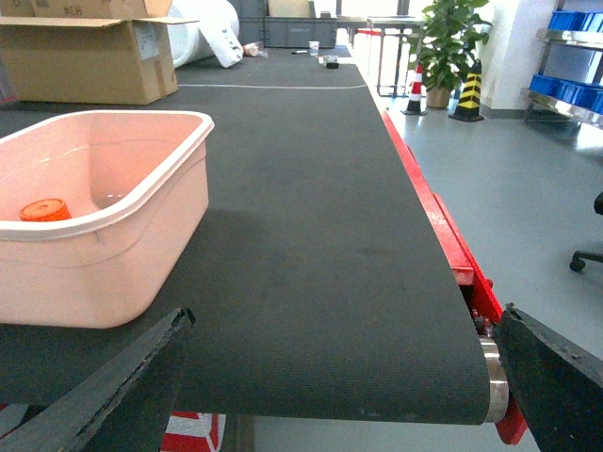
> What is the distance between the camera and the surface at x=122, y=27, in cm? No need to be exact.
~111 cm.
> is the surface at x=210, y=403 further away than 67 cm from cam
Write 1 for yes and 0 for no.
0
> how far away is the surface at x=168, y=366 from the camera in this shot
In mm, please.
~90 mm.
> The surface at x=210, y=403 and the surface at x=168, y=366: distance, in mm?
~305 mm.
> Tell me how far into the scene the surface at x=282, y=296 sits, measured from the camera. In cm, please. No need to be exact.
~44 cm.
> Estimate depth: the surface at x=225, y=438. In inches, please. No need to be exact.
~41 in.
